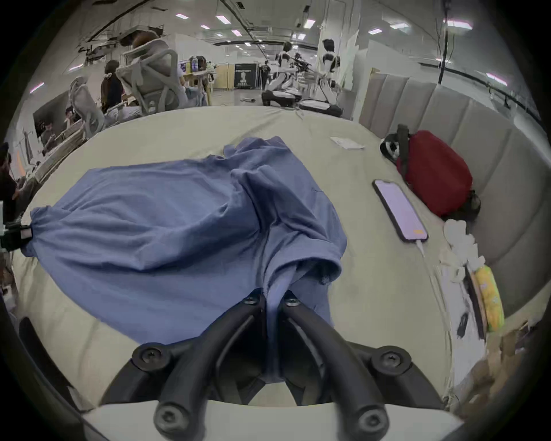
Is the spot at pixel (310, 78) nearer to the point the photo was taken from than the spot at pixel (339, 132)? no
How far does the camera sit from the spot at pixel (388, 170)? Report lengths in mm. Roughly is fine. 371 mm
Is the distance from the camera to the spot at pixel (257, 226) greater than the distance to the spot at pixel (157, 157)? no
Looking at this photo, what's the depth of the spot at pixel (220, 250)? Report lengths in mm. Roughly is fine. 158 mm
What's the depth of the spot at pixel (241, 247) in this frame? Report lengths in mm. Roughly is fine. 162 mm
